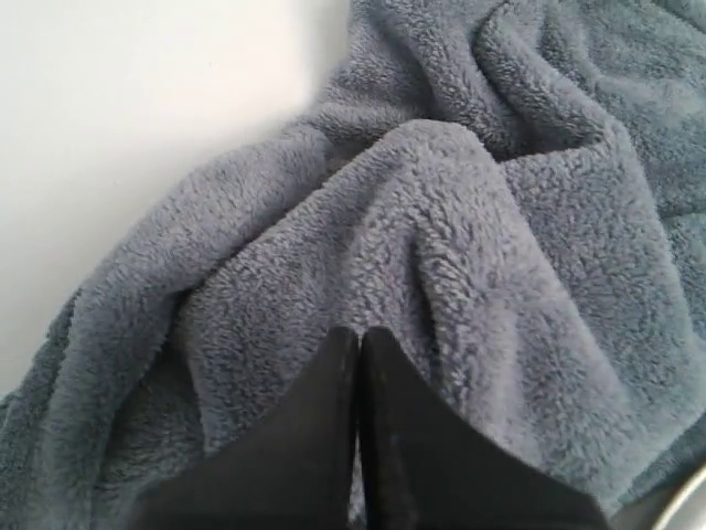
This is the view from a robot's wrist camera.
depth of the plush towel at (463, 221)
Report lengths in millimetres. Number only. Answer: 145
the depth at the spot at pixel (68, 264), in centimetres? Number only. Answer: 25.7
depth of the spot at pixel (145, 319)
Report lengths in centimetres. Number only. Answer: 17.1
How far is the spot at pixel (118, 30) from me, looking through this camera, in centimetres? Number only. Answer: 27.9
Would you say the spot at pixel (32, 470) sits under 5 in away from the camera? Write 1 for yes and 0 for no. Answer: 0
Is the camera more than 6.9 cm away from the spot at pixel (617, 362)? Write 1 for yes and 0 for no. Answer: 1
